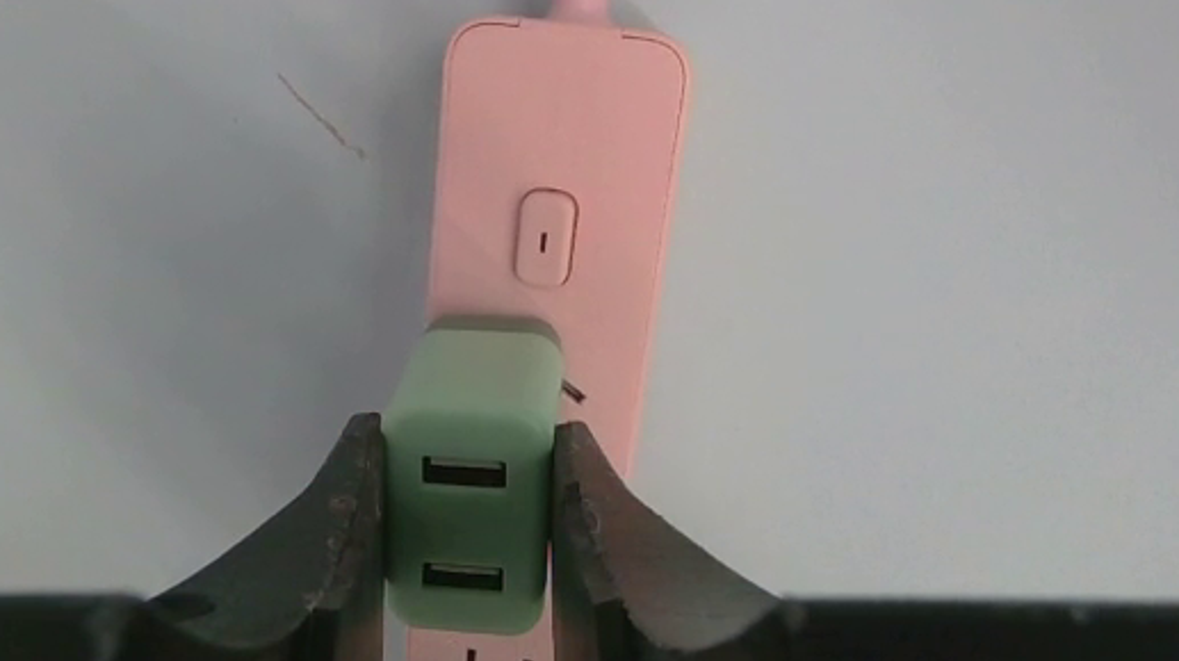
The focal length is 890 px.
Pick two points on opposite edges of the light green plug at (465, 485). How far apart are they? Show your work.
Physical size ≈ 5.3 cm
Endpoints: (454, 630), (479, 319)
Apparent size = sqrt((479 - 454)^2 + (630 - 319)^2) = 312 px
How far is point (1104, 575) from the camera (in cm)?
19.0
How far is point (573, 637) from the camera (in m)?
0.097
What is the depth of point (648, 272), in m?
0.159
